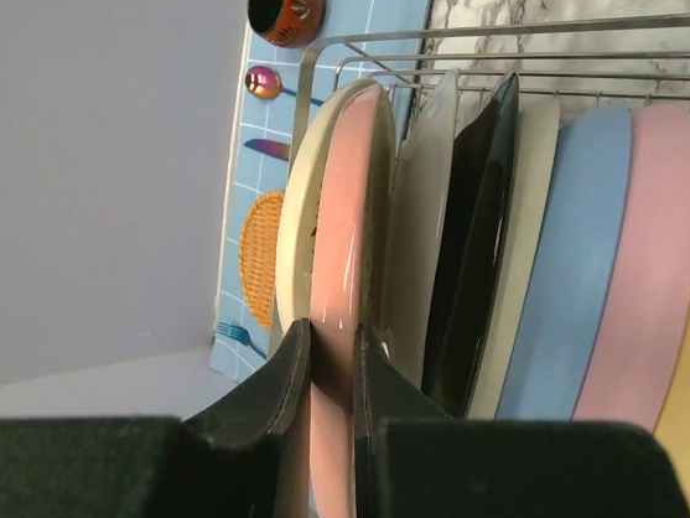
Prompt: Of the point at (x=663, y=241) and the point at (x=476, y=330), which sits deeper in the scene?
Response: point at (x=476, y=330)

Prompt: Does the gap between the lens and the point at (x=154, y=379) exceed 30 cm? Yes or no?
Response: Yes.

Prompt: Please estimate how far the point at (x=280, y=421) lies from the point at (x=154, y=379). [cm] Round it.
Response: 70

Prompt: what is distance between the point at (x=216, y=384) and the point at (x=561, y=216)
[cm] Round it.
Response: 65

